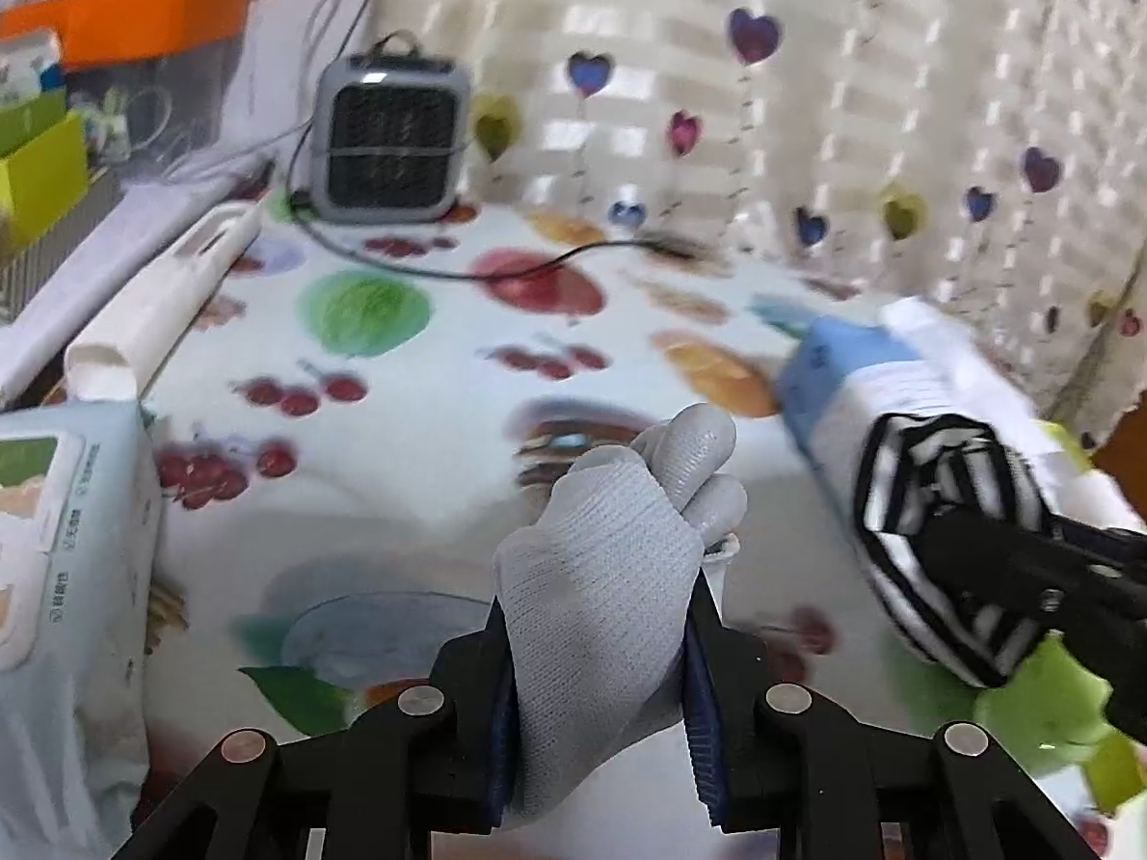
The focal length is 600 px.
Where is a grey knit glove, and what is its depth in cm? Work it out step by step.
Pixel: (619, 510)
Opposite edges: (492, 580), (682, 639)
Size in the image = sqrt((682 - 492)^2 + (639 - 580)^2) = 199 px
Physical size ≈ 3.3 cm
Distance = focal length * physical size / size in the image = 600 * 3.3 / 199 = 9.9 cm
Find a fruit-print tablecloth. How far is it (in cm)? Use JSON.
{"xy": [407, 394], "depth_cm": 28.3}
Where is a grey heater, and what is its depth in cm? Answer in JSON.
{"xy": [392, 134], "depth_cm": 37.4}
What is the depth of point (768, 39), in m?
0.524
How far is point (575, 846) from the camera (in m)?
0.148
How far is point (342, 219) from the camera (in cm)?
40.4
